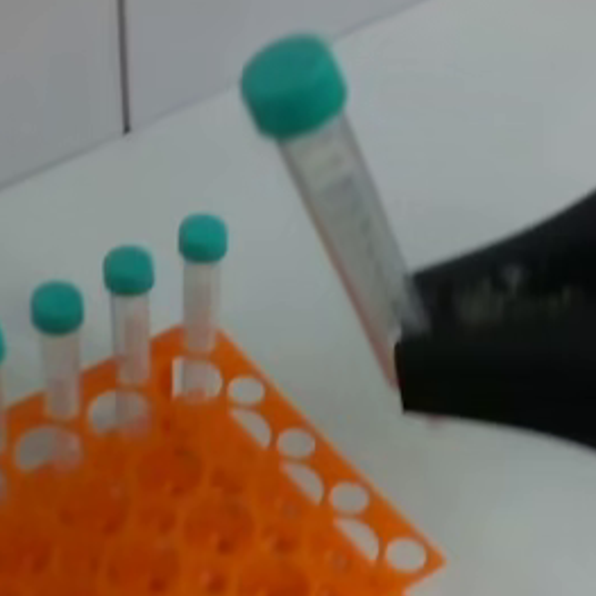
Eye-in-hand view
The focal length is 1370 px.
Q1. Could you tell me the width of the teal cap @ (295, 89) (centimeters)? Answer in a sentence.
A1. The teal cap @ (295, 89) is roughly 2.0 centimeters across.

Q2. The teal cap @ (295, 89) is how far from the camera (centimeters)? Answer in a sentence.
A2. The distance between the lens and the teal cap @ (295, 89) is 27.3 centimeters.

